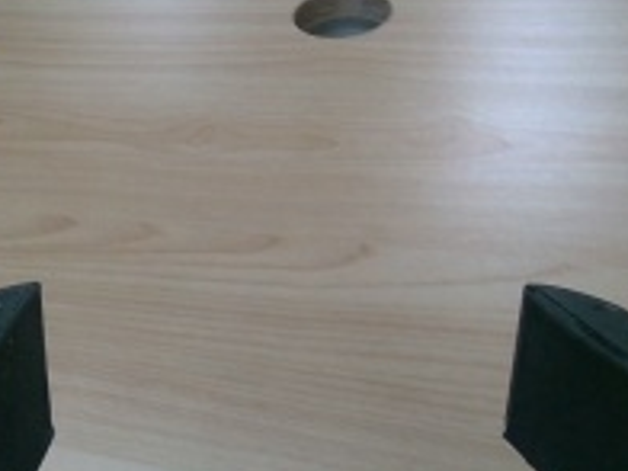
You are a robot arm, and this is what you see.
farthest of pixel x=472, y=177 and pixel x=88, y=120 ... pixel x=88, y=120
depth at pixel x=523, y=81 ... 31.0 cm
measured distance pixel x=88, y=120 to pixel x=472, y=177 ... 17.2 cm
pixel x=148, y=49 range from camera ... 35.5 cm
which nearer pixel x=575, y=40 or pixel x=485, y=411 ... pixel x=485, y=411
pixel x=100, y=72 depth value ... 34.5 cm
